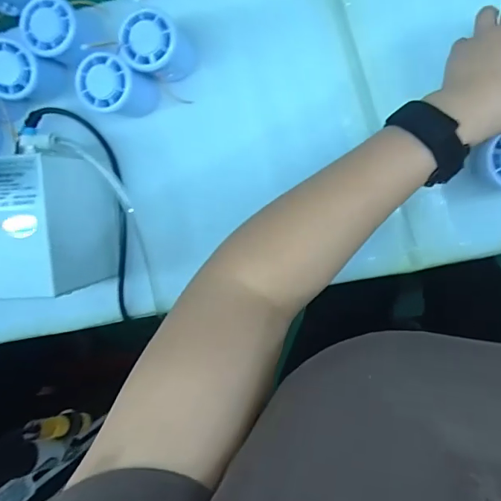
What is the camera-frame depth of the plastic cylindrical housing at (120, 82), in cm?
42.9
